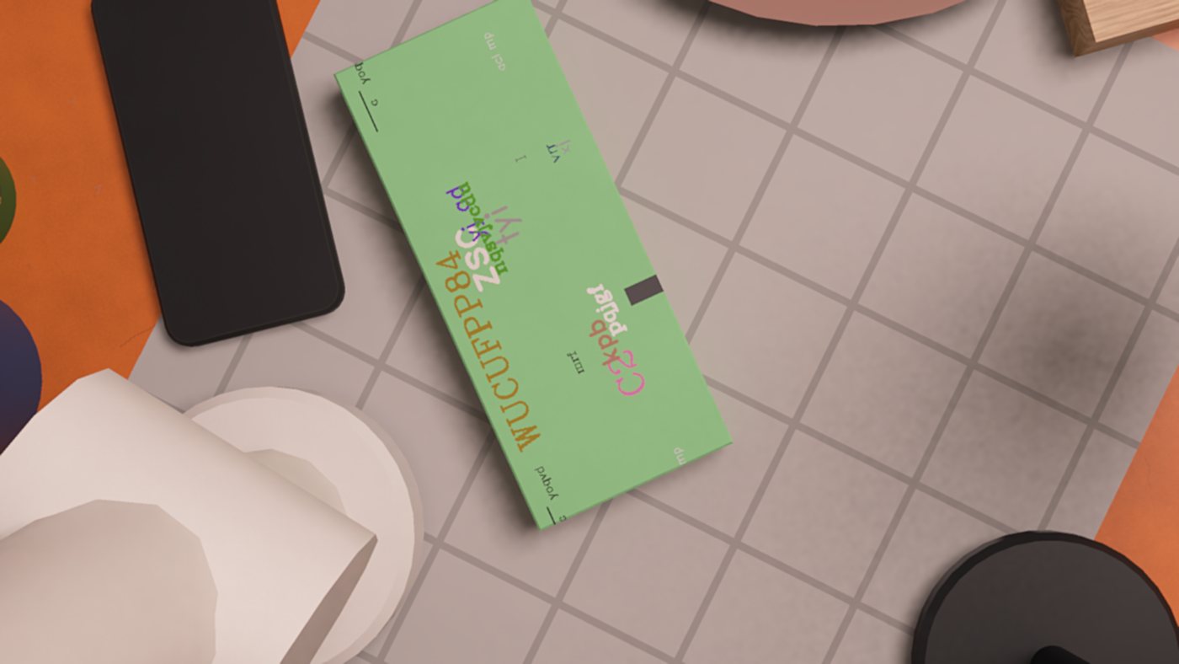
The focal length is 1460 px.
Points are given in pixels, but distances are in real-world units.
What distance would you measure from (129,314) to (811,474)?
0.273 m

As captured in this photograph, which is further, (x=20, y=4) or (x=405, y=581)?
(x=20, y=4)

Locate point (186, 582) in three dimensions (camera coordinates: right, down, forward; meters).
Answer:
(-0.101, 0.063, 0.364)

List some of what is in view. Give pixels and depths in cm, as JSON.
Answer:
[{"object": "box", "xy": [532, 259], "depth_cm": 54.7}]

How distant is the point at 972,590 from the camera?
1.797ft

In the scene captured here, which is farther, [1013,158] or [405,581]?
[1013,158]

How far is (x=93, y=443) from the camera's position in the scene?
0.386 m

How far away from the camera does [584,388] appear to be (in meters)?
0.544

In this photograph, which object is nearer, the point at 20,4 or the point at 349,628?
the point at 349,628

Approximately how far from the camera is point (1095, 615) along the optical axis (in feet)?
1.794

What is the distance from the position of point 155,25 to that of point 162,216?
7.4cm

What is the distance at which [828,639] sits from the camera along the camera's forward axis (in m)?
0.562

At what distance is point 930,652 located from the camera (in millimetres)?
547

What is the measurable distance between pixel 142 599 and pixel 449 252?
22.9 centimetres

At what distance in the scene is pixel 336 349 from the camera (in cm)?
57.0

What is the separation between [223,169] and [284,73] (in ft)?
0.144

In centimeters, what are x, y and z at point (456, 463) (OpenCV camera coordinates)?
(-5.2, 5.1, 56.7)

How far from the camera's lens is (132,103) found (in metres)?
0.567
